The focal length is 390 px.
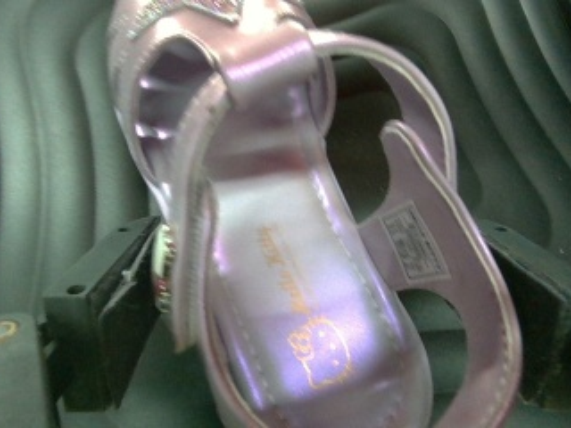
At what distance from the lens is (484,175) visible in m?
0.152

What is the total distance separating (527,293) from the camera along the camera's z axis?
0.073 meters

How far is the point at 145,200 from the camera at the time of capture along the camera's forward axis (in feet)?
0.445

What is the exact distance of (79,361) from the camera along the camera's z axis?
6.6cm

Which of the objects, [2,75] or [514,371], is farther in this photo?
[2,75]

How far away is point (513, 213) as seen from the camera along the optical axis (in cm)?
14.6

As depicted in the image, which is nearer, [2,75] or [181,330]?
[181,330]

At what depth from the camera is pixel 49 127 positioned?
14.3 centimetres

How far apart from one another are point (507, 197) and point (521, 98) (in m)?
0.048

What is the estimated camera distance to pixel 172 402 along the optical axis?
0.317 feet

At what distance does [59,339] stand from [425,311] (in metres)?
0.093

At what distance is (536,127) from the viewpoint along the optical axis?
0.160 m

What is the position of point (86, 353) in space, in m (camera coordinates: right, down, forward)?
(-0.035, 0.024, 0.066)

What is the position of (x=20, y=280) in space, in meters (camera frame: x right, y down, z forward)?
(-0.086, 0.022, 0.121)

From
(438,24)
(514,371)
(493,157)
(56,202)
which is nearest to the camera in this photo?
(514,371)

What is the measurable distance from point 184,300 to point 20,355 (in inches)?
1.11

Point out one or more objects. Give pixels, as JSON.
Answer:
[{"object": "lilac sandal", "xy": [293, 295]}]

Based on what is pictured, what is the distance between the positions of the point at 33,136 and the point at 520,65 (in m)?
0.202
